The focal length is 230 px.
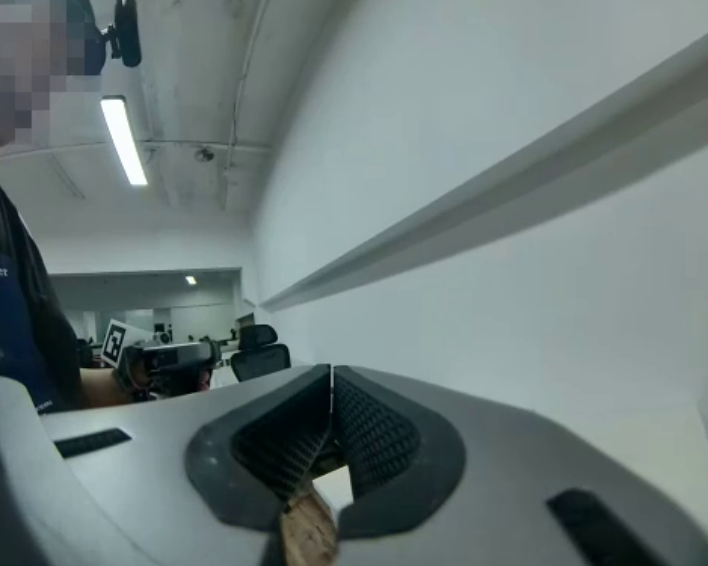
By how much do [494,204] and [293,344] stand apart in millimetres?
2359

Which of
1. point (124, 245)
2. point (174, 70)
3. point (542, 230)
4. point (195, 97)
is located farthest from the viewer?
point (124, 245)

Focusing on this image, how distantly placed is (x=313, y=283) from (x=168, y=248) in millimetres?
2626

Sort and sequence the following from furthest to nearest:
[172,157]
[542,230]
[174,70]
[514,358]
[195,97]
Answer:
1. [172,157]
2. [195,97]
3. [174,70]
4. [514,358]
5. [542,230]

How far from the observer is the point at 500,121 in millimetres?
450

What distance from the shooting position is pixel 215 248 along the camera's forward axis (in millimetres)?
3141

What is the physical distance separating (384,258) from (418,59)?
88.2cm

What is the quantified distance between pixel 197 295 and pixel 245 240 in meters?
2.781

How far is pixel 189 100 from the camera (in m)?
1.455

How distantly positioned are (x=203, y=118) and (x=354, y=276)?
7.654 feet

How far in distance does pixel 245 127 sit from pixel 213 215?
6.169ft

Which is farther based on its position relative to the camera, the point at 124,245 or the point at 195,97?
the point at 124,245

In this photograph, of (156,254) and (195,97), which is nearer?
(195,97)

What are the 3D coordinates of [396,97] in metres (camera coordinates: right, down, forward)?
(0.180, -0.707, 0.709)

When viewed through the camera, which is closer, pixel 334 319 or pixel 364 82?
pixel 364 82

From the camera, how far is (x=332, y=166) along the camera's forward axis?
1.145 m

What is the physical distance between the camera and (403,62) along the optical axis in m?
0.639

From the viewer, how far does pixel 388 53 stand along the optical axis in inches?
26.86

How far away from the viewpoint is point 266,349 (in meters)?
1.716

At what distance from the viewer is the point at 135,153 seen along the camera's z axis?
4.370 feet

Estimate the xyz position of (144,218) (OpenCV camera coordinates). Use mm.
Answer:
(-3223, -930, 2571)

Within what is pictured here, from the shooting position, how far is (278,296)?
2.428 meters

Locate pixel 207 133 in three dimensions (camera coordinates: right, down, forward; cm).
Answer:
(-164.5, -167.5, 193.1)
